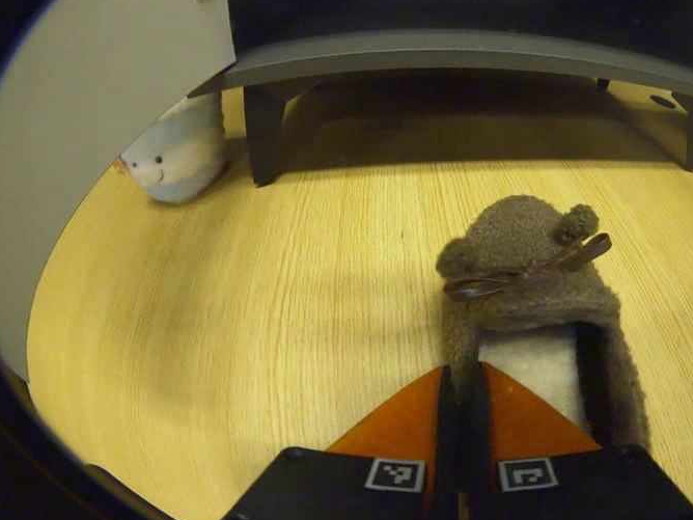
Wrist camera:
- If I'm looking through this camera, how far away is the wooden floor at pixel (234, 292)? Reply in plain English.
- Its depth is about 0.24 m.
- Which one is more distant from the lens: the point at (454, 101) or the point at (529, 168)? Reply in plain English.
- The point at (454, 101) is more distant.
- Is the point at (481, 127) more distant from the camera than 0.7 m?
- No.
- I want to know how far the point at (403, 421) is from the camera. Reply in plain English.
- It's about 0.11 m away.
- How distant is the point at (630, 112) from the point at (390, 33)? Reply in plain English.
- ~0.38 m
- Which of the point at (390, 33) or the point at (371, 91) is the shorter distance from the camera? Reply in plain English.
- The point at (390, 33) is in front.
- How far does the camera sit from the point at (630, 112)? Reply in plain English.
- Somewhere near 0.29 m.
